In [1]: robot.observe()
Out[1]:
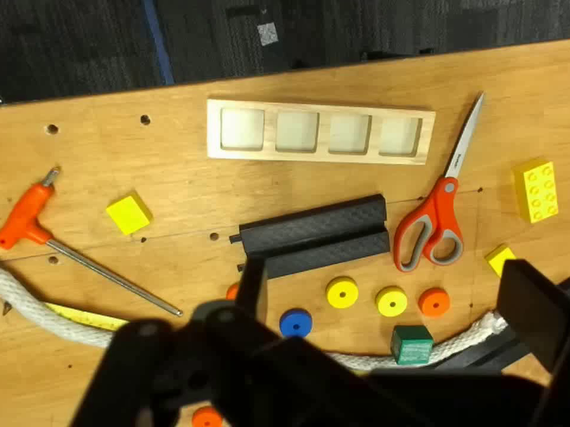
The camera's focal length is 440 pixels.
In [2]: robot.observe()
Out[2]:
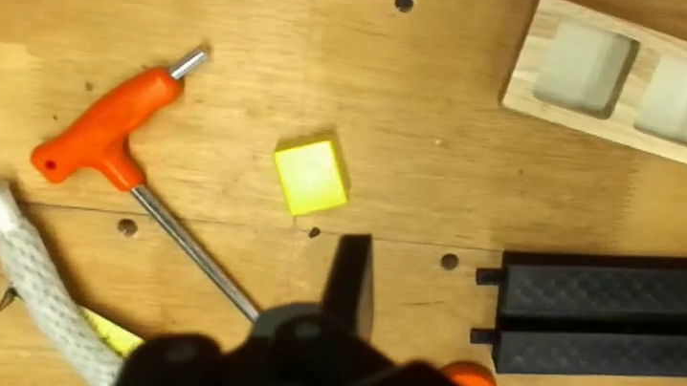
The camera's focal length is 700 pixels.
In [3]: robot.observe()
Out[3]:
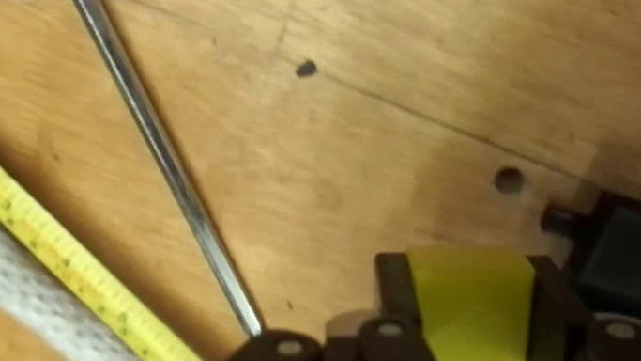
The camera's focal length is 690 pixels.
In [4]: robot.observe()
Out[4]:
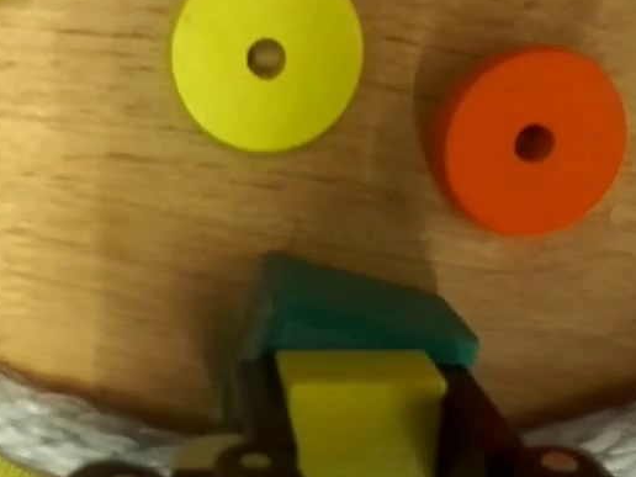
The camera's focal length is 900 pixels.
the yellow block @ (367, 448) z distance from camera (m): 0.155
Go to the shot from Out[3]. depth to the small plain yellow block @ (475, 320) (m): 0.152
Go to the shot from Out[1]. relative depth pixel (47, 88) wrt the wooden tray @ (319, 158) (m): 0.804
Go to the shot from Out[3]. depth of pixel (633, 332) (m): 0.125
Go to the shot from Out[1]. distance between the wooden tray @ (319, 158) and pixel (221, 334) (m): 0.323
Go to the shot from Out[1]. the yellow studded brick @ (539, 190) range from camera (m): 0.453
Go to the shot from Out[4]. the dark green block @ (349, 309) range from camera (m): 0.173
